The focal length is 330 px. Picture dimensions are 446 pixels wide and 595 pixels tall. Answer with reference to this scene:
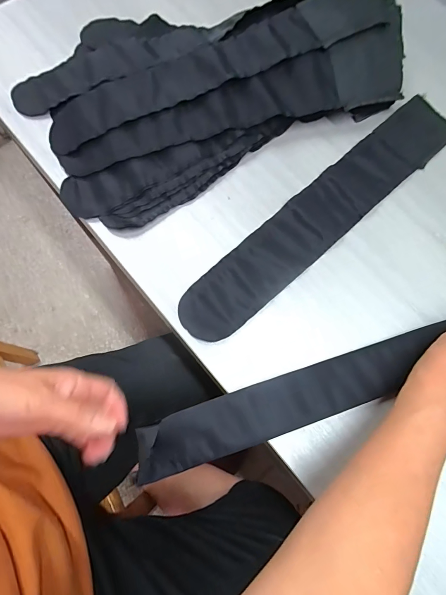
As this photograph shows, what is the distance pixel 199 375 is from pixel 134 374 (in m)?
0.082

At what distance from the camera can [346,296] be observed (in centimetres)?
34.8

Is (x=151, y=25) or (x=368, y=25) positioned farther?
(x=151, y=25)

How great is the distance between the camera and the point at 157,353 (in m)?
0.440

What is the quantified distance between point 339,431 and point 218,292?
0.578 ft

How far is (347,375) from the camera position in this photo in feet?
1.025

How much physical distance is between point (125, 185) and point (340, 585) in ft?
1.257

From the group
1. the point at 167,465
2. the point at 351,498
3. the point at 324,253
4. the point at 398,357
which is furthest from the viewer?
the point at 324,253

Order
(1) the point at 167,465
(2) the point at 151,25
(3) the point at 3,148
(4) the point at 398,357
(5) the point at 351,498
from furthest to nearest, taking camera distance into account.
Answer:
(3) the point at 3,148 → (2) the point at 151,25 → (4) the point at 398,357 → (1) the point at 167,465 → (5) the point at 351,498

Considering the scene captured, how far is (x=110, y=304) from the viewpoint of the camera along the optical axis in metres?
1.104

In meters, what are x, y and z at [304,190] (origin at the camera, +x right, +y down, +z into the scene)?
(0.095, -0.124, 0.382)

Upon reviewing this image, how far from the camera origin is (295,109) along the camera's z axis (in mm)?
383

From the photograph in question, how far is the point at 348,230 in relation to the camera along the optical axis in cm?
37.0

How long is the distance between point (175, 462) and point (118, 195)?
0.278 meters

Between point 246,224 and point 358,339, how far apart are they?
17.0 centimetres

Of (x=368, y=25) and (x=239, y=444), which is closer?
(x=239, y=444)

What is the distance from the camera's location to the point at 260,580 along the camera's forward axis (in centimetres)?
20.6

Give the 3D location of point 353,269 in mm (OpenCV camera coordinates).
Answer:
(143, -30, 358)

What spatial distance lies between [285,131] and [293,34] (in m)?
0.103

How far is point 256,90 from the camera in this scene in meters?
0.381

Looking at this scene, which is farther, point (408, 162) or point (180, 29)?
point (180, 29)

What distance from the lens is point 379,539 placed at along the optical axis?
0.194 metres

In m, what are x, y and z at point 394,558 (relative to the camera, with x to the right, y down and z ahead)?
(0.103, 0.156, 0.194)
